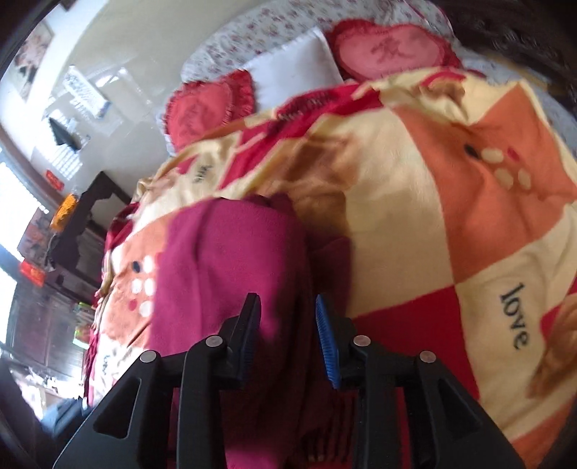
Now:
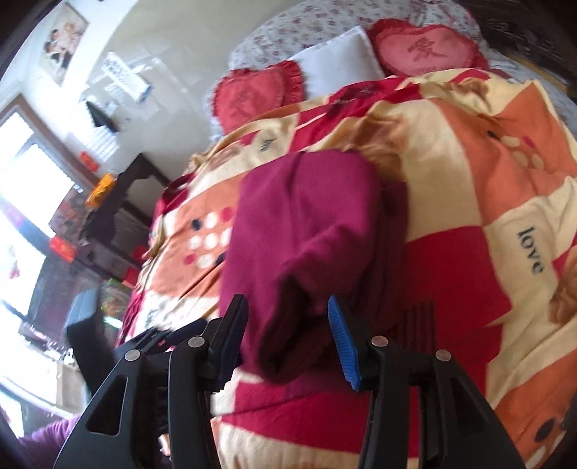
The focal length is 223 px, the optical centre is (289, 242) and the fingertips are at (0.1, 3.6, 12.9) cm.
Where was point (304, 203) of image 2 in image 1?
[212, 275]
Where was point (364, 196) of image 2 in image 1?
[275, 274]
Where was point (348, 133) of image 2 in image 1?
[284, 161]
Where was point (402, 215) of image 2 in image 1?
[342, 286]
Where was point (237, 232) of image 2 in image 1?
[158, 295]
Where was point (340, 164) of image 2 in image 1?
[252, 223]
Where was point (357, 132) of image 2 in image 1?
[292, 162]
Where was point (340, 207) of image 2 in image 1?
[249, 286]
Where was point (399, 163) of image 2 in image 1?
[342, 206]
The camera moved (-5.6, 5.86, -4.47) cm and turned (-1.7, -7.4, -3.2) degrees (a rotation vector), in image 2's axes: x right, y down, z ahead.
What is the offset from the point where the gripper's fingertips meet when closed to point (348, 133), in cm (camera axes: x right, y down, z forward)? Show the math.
Same point in image 1: (284, 161)
Lens distortion: too large to triangulate
Depth by eye: about 28.7 cm
Right of the camera: about 8.6 cm
Down from the camera: about -15.8 cm
Offset = (right, down, depth) - fingertips = (8.6, -15.8, 28.7) - (0.1, 3.6, 12.9) = (8.5, -19.4, 15.8) cm
Would closing now pinch that exact spot? no
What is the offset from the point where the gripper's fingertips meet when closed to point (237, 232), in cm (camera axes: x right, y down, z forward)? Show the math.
Same point in image 1: (158, 295)
Lens distortion: too large to triangulate
Depth by eye: about 26.5 cm
Right of the camera: about -6.3 cm
Down from the camera: about -1.3 cm
Offset = (right, down, depth) - fingertips = (-6.3, -1.3, 26.5) - (0.1, 3.6, 12.9) = (-6.4, -4.9, 13.6) cm
Would closing now pinch that exact spot? no
